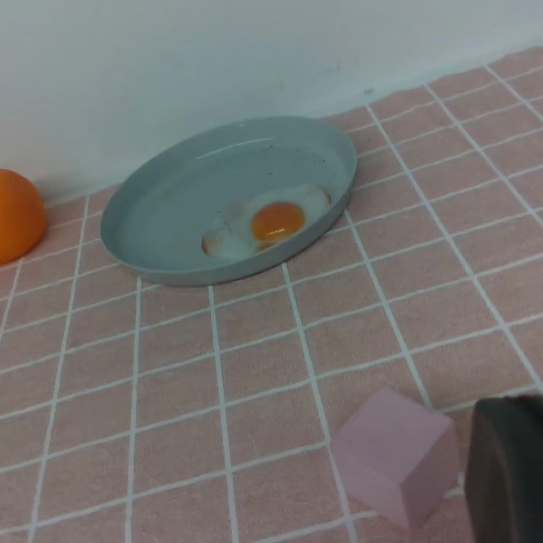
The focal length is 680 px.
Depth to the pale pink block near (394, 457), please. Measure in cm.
26 centimeters.
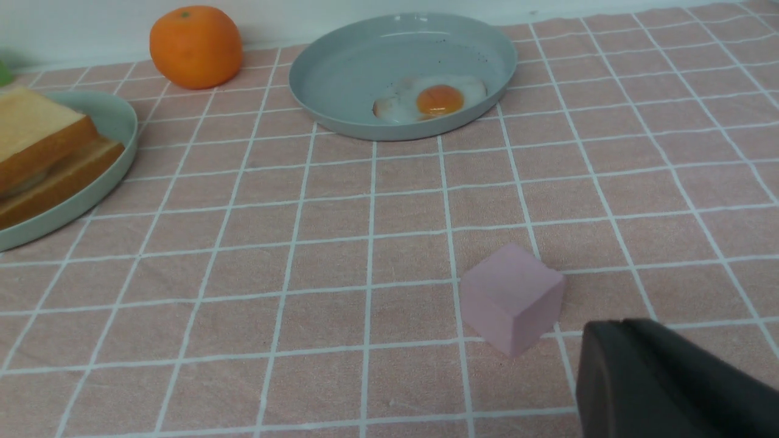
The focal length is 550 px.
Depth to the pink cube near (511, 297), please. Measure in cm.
25 centimeters.
